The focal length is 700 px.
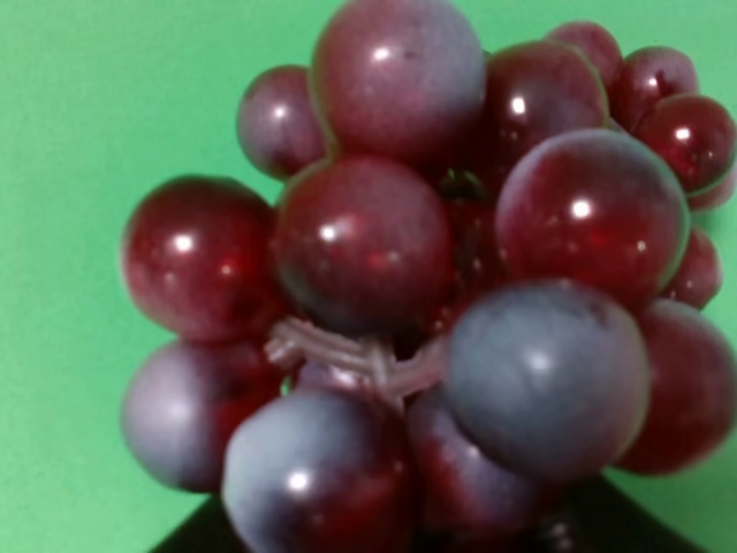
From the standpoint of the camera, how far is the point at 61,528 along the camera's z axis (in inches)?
5.64

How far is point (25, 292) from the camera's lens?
156 millimetres

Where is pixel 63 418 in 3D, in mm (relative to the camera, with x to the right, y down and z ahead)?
(-64, 31, 149)

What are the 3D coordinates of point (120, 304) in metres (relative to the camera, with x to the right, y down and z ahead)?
(-0.054, 0.007, 0.156)

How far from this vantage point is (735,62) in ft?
0.56

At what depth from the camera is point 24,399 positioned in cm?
14.9

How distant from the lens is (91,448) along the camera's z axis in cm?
14.7

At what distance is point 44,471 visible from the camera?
0.15 m

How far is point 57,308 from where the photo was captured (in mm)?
155

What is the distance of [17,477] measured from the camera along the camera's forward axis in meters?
0.14

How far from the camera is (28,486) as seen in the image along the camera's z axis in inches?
5.71

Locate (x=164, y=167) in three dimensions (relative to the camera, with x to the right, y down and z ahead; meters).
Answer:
(-0.047, -0.025, 0.165)
